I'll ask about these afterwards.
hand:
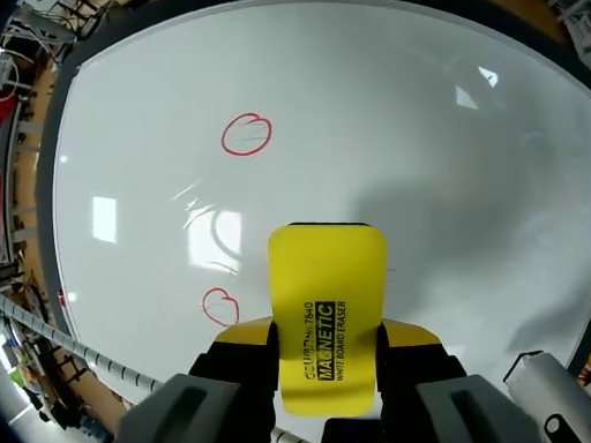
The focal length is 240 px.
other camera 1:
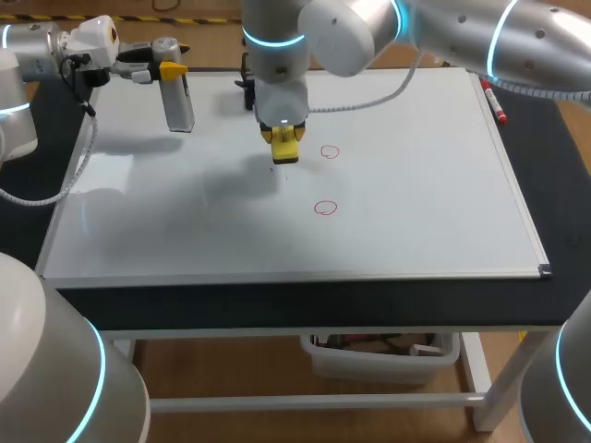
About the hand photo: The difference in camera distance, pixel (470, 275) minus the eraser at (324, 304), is 8 centimeters.
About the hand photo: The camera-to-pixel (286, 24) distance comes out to 17 centimeters.
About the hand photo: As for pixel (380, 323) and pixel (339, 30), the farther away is pixel (339, 30).
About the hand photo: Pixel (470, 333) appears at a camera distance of 17 centimeters.
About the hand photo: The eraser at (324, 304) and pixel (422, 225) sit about 12 centimeters from each other.
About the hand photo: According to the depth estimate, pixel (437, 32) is 15 centimeters from the camera.
